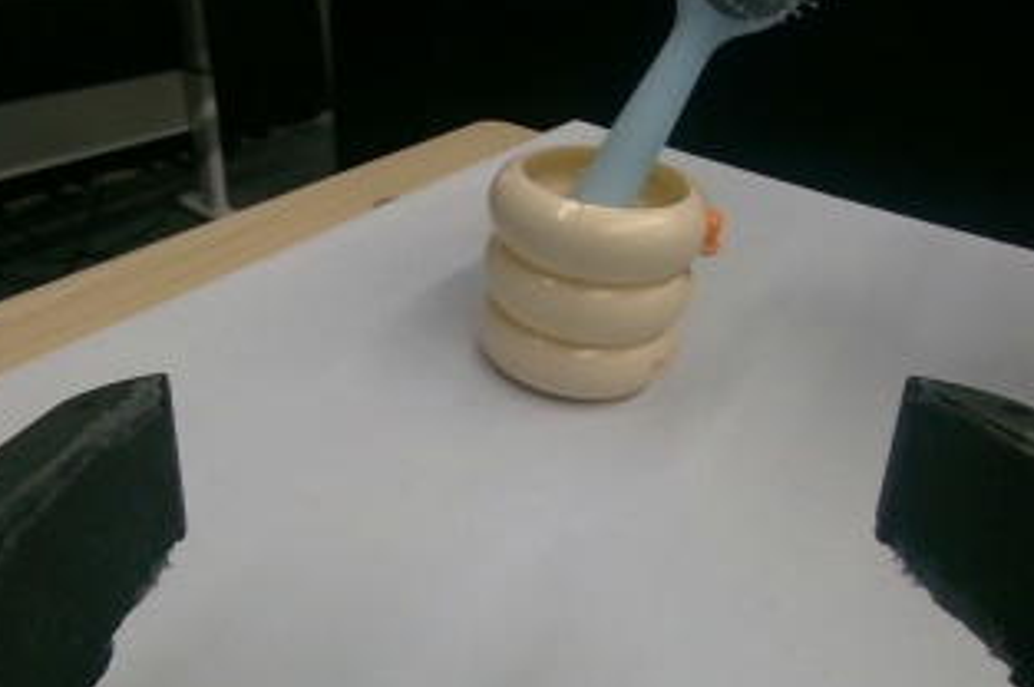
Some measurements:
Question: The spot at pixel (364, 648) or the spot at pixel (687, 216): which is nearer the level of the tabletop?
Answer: the spot at pixel (364, 648)

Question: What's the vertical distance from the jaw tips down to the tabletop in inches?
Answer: ~5.9 inches

